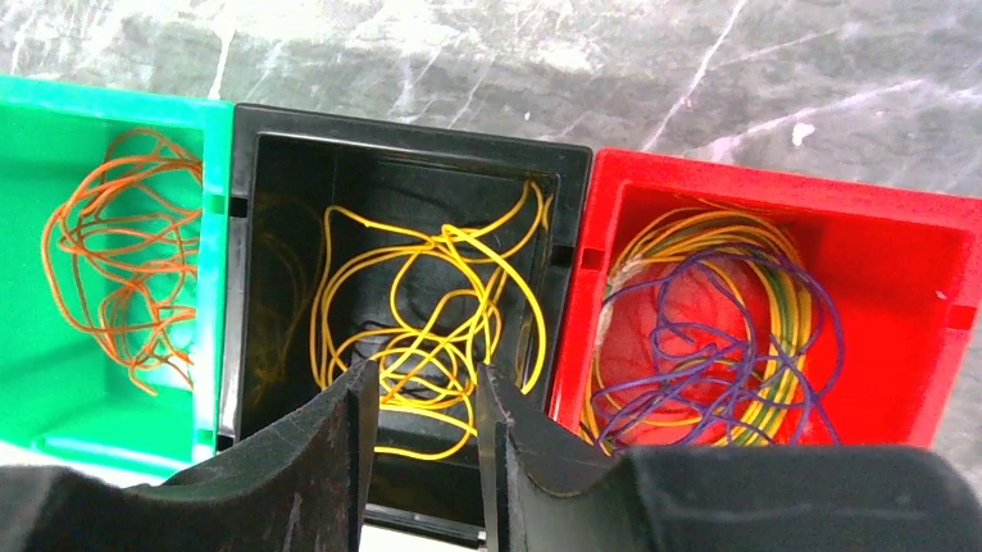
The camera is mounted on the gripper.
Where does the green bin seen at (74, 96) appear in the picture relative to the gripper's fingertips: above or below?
above

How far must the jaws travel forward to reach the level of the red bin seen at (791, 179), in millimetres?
around 56 mm

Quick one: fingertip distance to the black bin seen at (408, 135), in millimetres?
around 80 mm

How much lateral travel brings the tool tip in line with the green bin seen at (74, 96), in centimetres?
left: 12.7 cm

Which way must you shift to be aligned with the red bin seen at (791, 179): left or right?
right

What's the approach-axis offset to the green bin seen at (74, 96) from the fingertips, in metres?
around 0.100 m

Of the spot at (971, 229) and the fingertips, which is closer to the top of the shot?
the spot at (971, 229)

